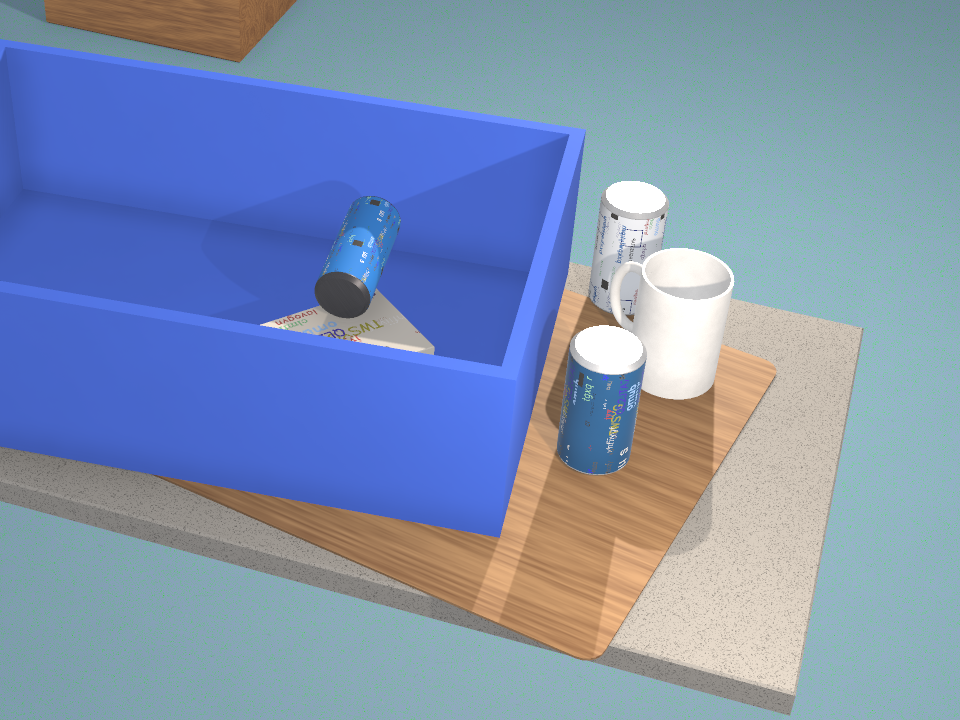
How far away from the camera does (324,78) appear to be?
3.259 meters

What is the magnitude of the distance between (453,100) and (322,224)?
5.265 feet

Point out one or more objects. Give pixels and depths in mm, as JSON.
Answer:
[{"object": "can", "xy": [601, 399], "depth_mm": 1364}]

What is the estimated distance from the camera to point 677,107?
3.264 meters

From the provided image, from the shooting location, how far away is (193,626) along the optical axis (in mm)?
2090

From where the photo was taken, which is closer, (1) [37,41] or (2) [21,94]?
(2) [21,94]

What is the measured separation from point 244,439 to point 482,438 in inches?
8.03

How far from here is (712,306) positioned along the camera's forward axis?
1.453 meters

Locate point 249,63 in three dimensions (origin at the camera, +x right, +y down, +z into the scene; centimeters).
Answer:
(-47.0, -60.5, 328.7)

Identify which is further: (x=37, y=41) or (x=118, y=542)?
(x=37, y=41)

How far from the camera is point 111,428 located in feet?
4.465

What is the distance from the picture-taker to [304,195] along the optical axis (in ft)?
5.417

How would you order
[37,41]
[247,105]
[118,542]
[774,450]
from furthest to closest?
1. [37,41]
2. [118,542]
3. [247,105]
4. [774,450]

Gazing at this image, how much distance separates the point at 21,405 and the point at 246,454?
0.197 m

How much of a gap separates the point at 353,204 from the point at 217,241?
17.9 centimetres

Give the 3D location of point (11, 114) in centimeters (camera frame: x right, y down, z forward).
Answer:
(-48.0, -25.2, 165.3)

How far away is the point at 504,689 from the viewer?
80.41 inches

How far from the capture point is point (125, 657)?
2.041 m
